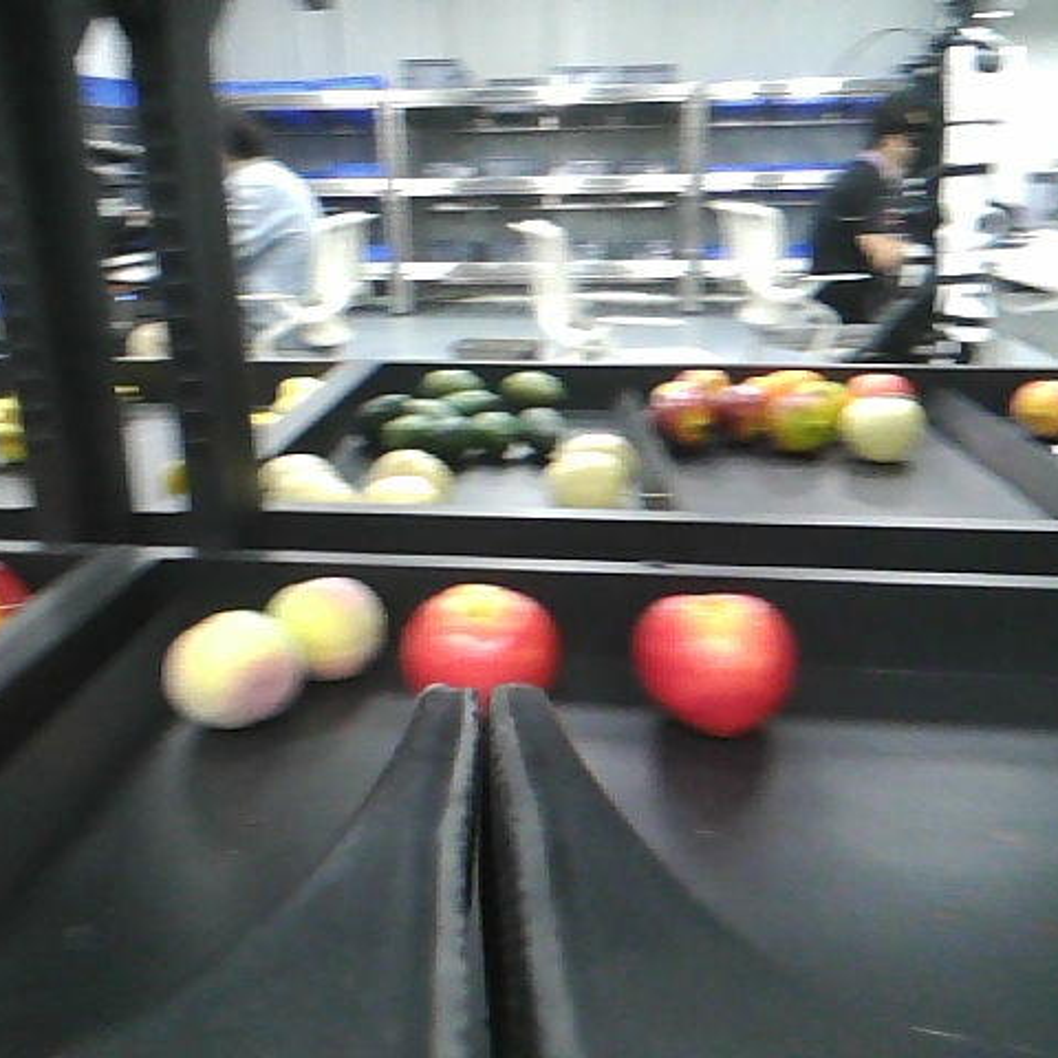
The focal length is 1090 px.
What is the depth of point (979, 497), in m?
1.180
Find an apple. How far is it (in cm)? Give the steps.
Location: (713, 655)
Endpoints: (635, 664), (796, 664)
Size in pixels = 796 − 635 = 161 px
True size ≈ 10.3 cm
Depth = focal length × true size / size in pixels = 1090 × 10.3 / 161 = 69.7 cm
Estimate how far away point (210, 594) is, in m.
0.855
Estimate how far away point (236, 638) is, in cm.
70.7
